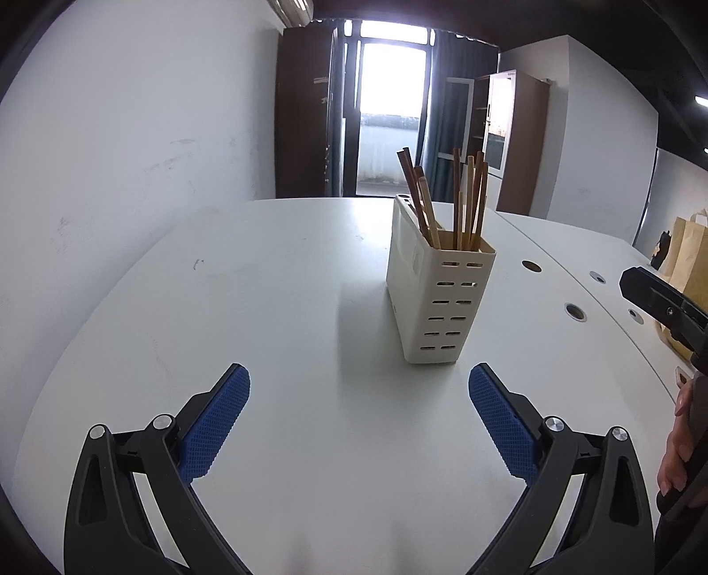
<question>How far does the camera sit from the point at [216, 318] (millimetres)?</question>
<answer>398 millimetres</answer>
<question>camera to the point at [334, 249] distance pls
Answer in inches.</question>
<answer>23.9 inches</answer>
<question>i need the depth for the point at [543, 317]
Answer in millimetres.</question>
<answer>434 millimetres</answer>
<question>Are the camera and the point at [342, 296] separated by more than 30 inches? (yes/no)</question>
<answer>no</answer>
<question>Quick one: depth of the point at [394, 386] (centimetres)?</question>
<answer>31.7 centimetres</answer>
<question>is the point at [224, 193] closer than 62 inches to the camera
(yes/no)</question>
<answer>yes</answer>
